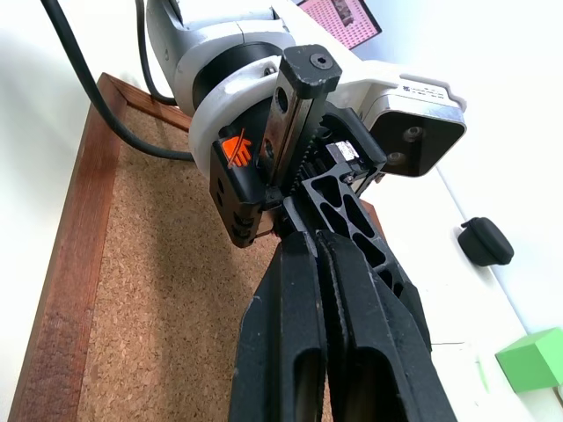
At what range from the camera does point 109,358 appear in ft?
0.430

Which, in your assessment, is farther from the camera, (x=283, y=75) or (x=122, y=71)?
(x=122, y=71)

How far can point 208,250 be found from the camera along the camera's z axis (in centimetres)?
19.3

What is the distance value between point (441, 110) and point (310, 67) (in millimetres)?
78

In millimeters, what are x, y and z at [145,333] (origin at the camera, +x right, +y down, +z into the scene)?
(-56, 52, 146)

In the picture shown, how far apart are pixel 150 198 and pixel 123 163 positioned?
25 millimetres

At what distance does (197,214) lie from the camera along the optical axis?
0.203m

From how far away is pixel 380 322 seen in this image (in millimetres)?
62

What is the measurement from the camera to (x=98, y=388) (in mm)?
123

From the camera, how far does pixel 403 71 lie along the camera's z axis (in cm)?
14.6

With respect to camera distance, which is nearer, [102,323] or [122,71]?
[102,323]

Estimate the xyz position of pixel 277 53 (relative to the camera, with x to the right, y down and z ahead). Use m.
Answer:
(0.000, -0.067, 0.145)

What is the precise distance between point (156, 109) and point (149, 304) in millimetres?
138

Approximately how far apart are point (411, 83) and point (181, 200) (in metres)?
0.134

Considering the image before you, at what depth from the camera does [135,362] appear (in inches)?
5.38

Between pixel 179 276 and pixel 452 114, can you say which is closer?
pixel 452 114

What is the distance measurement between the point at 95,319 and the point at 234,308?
0.229 feet

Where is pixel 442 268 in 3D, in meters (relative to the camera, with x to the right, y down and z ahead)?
(0.212, 0.073, 0.440)

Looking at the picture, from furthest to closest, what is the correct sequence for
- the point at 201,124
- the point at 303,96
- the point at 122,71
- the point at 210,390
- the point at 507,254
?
the point at 507,254, the point at 122,71, the point at 210,390, the point at 201,124, the point at 303,96

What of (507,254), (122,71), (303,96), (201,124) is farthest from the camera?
(507,254)

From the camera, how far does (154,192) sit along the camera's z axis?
0.624ft

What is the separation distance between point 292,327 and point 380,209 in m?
0.362

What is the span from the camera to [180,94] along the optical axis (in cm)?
16.0
